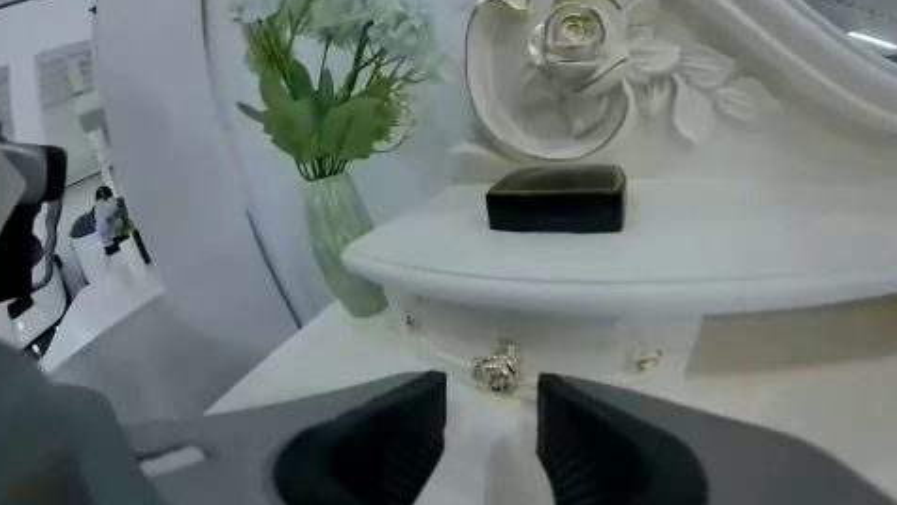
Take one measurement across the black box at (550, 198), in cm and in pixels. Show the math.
Actual size ≈ 6.4 cm
Opposite edges: (487, 198), (624, 198)
Apparent size = 624 - 487 = 137 px
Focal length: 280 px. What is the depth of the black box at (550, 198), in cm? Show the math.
Distance = focal length · actual size / apparent size = 280 · 6.4 / 137 = 13.1 cm
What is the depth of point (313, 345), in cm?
22.0
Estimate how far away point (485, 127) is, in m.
0.216
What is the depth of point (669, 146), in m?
0.178
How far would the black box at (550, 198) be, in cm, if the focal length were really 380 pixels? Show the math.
Distance = focal length · actual size / apparent size = 380 · 6.4 / 137 = 17.8 cm
